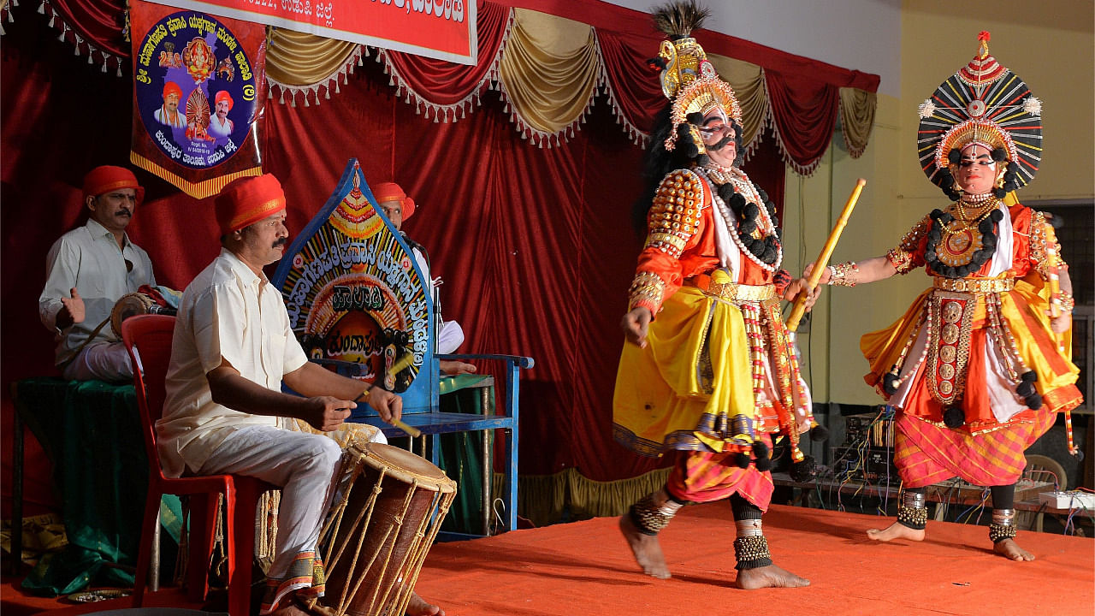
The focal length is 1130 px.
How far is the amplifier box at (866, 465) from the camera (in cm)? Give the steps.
Endpoints: (832, 466), (897, 469)
Real size ≈ 35.2 cm
Apparent size = sqrt((897 - 832)^2 + (469 - 466)^2) = 65 px
Depth = focal length * real size / apparent size = 1130 * 35.2 / 65 = 611.9 cm
